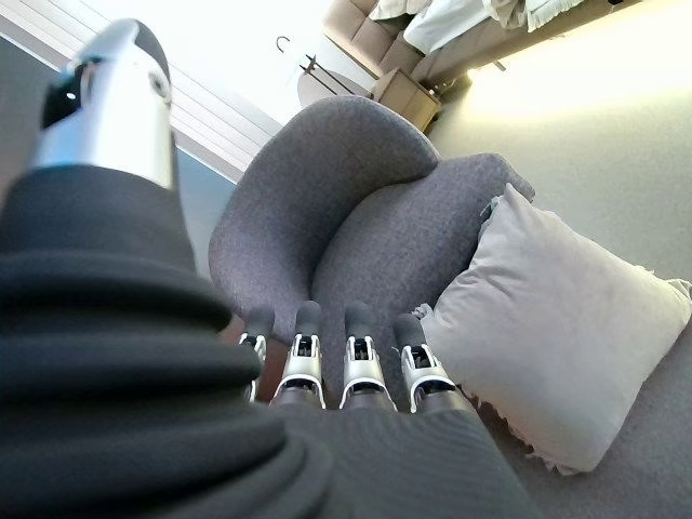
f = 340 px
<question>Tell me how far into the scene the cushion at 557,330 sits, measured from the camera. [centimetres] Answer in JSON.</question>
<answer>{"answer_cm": 58.7}</answer>
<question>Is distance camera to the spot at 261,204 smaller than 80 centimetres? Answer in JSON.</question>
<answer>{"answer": false}</answer>
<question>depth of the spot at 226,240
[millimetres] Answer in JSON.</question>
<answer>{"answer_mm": 1162}</answer>
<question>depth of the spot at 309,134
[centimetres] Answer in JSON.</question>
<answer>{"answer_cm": 113.3}</answer>
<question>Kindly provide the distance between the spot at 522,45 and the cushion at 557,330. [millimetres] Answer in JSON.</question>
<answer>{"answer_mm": 1234}</answer>
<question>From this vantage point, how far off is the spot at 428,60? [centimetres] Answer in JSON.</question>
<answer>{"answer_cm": 204.0}</answer>
